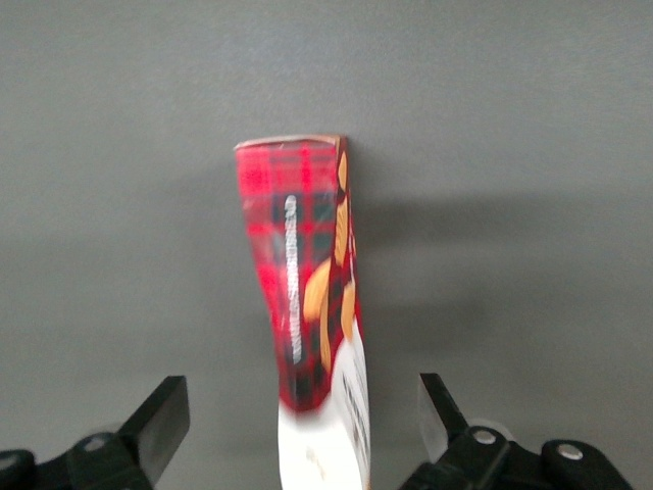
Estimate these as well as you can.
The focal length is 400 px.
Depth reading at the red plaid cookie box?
Close to 0.152 meters.
